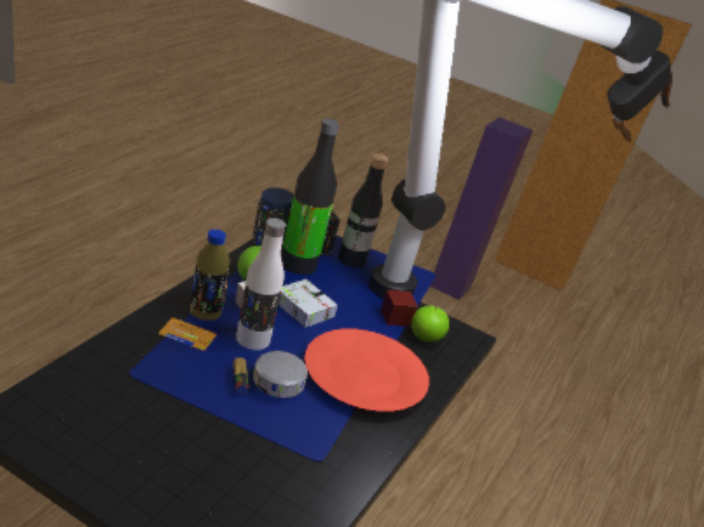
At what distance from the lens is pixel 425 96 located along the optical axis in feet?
4.438

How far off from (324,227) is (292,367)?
36.2 cm

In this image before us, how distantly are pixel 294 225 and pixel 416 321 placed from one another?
0.299m

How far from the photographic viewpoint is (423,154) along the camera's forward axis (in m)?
1.413

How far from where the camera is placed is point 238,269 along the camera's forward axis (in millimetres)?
1488

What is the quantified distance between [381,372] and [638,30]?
27.28 inches

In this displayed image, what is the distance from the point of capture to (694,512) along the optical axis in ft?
8.422

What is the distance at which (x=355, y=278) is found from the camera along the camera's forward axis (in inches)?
63.20

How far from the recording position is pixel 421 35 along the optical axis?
1309 millimetres

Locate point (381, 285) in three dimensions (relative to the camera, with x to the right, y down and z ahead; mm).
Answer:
(56, 45, 1549)

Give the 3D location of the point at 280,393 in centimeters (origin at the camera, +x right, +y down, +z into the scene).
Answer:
(-11.4, 20.7, 123.1)

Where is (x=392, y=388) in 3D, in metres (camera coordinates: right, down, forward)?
(0.067, 0.211, 1.324)

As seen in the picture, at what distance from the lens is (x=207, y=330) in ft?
4.412

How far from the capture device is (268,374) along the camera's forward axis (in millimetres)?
1230

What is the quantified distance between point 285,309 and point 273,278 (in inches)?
7.65

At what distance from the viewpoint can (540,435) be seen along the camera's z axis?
2717 millimetres

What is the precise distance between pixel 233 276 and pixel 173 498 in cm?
57.1
